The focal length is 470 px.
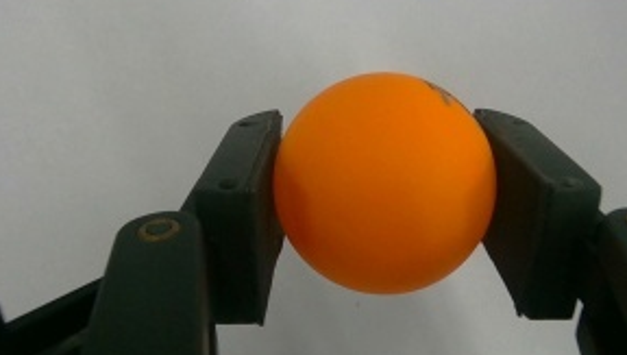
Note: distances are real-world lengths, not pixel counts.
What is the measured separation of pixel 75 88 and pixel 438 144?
0.514ft

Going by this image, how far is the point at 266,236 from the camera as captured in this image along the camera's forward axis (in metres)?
0.087

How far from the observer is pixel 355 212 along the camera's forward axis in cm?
8.5

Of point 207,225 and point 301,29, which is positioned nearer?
point 207,225

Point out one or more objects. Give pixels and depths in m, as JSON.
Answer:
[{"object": "orange ball", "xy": [382, 181], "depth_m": 0.083}]

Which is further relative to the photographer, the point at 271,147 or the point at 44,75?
the point at 44,75

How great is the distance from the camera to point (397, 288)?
3.55 inches

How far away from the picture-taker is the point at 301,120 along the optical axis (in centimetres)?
9.3

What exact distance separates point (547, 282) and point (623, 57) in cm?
12.9

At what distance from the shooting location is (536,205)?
76mm

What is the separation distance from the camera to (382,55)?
17.4 centimetres

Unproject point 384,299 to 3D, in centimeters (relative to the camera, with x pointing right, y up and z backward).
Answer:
(2.7, -4.5, -17.7)

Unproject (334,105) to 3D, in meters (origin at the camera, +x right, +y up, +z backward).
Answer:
(0.004, 0.014, -0.090)

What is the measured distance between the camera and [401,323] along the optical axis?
176 millimetres

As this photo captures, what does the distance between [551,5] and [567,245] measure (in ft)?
0.417

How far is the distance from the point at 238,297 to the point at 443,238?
3.7 cm

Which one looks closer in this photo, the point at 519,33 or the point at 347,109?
the point at 347,109

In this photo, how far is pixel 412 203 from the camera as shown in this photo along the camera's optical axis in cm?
8.3
